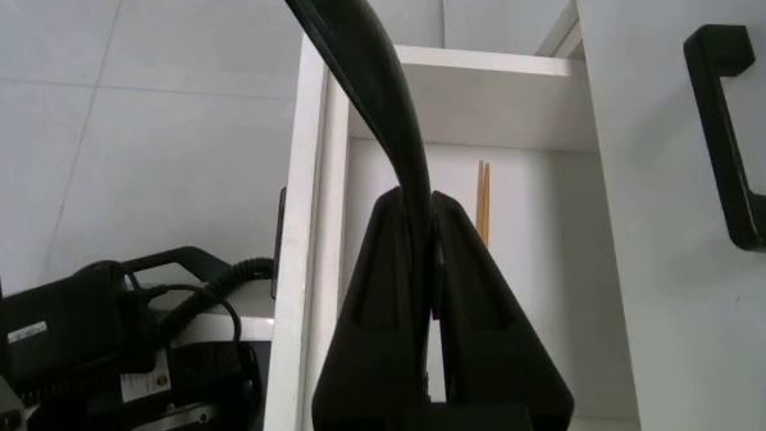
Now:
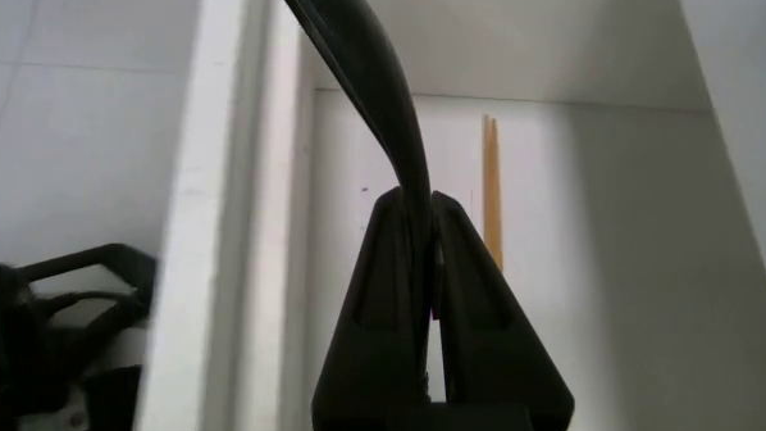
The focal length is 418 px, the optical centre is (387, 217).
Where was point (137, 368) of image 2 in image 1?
[209, 344]
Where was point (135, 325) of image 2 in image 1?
[207, 311]
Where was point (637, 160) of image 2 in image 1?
[599, 198]
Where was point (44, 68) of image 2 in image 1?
[118, 90]
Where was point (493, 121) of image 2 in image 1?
[487, 165]
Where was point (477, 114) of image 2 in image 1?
[475, 160]
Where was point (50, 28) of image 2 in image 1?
[122, 55]
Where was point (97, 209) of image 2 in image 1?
[163, 212]
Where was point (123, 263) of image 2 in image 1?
[194, 262]
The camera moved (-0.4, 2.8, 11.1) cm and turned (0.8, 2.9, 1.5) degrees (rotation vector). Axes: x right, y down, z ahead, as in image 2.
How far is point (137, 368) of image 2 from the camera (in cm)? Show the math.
Match in image 1: (209, 344)
Lens distortion: small
Corrected for the turn = (209, 344) rotated by (-0.8, -2.9, -1.5) degrees = (186, 358)
Disparity in x = 186 − 137 = 49 px
Pixels from centre = 186 − 387 = -201 px
Depth = (focal length × move right − pixels from centre × move ahead) / disparity = (418 × (-0.4) − (-201) × 11.1) / 49 = (-167.2 − (-2231.1)) / 49 = 2063.9 / 49 = 42.1 cm
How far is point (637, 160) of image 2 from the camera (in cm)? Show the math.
Match in image 1: (599, 198)
Lens distortion: small
Corrected for the turn = (599, 198) rotated by (-0.8, -2.9, -1.5) degrees = (572, 199)
Disparity in x = 572 − 637 = -65 px
Pixels from centre = 572 − 387 = 185 px
Depth = (focal length × move right − pixels from centre × move ahead) / disparity = (418 × (-0.4) − 185 × 11.1) / (-65) = (-167.2 − 2053.5) / (-65) = -2220.7 / (-65) = 34.2 cm
